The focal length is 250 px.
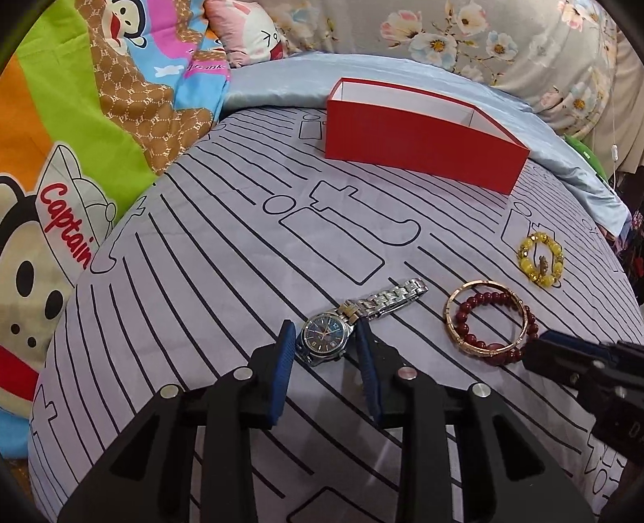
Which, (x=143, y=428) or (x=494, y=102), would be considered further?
(x=494, y=102)

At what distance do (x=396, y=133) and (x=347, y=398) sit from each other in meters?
0.226

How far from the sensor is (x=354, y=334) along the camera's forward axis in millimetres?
128

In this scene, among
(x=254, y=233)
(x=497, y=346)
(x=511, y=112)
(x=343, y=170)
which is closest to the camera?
(x=497, y=346)

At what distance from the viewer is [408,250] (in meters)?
0.168

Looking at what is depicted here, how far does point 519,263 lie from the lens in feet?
0.540

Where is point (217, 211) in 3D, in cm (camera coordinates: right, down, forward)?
(-8.4, -4.0, 18.6)

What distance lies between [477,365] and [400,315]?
57mm

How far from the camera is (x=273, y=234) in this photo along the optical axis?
0.172m

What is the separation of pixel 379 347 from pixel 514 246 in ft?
0.585

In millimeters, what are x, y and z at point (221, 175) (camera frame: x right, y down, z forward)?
(-98, -84, 222)

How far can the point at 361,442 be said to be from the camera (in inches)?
3.62

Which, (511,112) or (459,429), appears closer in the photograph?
(459,429)

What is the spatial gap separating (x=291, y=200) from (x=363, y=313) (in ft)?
0.370

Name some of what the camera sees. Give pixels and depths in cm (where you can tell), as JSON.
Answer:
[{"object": "grey lined cloth", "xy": [226, 257], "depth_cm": 15.7}, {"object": "bright cartoon quilt", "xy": [58, 159]}, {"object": "floral cover", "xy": [486, 38]}, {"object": "pale blue sheet", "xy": [282, 78], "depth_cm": 41.7}, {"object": "dark dial", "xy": [325, 339], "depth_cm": 11.8}]

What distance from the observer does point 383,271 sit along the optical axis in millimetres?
156

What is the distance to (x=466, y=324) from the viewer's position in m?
0.128

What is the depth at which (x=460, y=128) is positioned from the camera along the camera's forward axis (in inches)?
7.54
